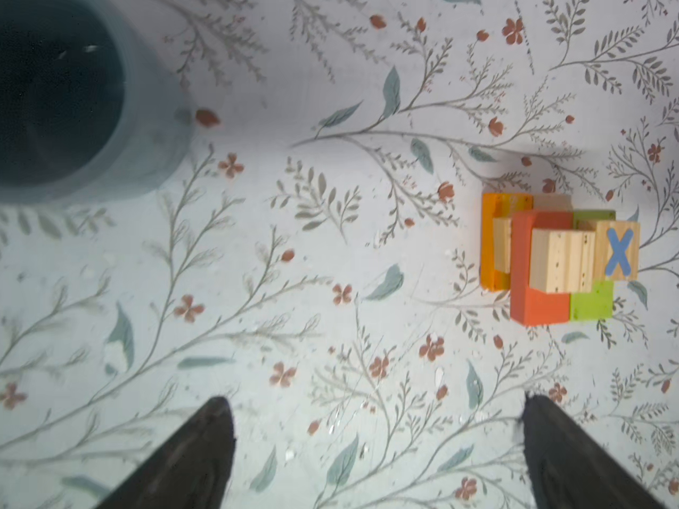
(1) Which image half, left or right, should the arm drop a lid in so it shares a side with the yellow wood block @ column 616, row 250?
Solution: right
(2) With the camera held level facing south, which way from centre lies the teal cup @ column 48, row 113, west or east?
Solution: east
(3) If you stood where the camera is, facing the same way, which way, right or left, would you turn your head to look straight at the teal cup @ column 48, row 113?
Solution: left
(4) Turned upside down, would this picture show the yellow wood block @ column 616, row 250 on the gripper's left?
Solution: yes
